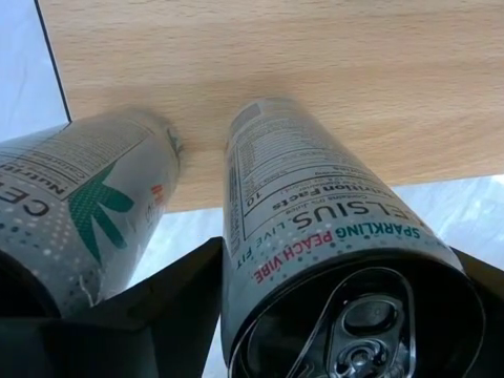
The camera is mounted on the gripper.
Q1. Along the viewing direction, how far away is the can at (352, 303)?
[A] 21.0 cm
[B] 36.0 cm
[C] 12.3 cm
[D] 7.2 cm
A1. [D] 7.2 cm

